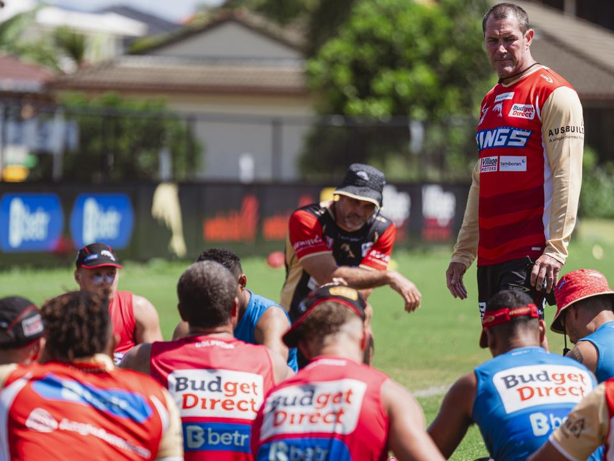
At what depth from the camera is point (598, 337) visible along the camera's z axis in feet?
35.1

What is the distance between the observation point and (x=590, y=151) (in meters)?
64.4

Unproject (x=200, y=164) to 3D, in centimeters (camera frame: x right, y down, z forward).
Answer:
(-303, -187, 6076)

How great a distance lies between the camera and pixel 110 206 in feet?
118

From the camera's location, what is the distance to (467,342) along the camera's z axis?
2207 cm

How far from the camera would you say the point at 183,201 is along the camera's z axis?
125 ft

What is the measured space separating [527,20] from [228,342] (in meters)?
3.20

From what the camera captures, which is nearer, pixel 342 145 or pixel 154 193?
pixel 154 193

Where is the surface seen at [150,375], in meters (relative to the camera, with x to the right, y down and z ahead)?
(-0.68, 0.63, 9.24)

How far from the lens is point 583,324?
37.0 feet

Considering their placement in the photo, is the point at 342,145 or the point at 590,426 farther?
the point at 342,145

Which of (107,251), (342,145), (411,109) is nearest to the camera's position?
(107,251)

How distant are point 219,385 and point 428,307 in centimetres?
1889

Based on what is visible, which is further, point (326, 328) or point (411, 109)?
point (411, 109)

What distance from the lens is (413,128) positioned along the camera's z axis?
155 feet

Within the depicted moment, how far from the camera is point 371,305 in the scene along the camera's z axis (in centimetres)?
2776

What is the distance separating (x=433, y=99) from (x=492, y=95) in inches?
1847

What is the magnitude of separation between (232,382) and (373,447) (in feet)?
4.17

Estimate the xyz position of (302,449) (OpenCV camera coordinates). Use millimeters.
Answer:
(-18, 800, 7813)

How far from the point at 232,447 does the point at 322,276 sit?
491 centimetres

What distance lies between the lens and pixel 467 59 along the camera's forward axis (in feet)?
195

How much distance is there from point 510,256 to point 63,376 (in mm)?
4279

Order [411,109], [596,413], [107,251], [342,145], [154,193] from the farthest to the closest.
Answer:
[411,109] → [342,145] → [154,193] → [107,251] → [596,413]
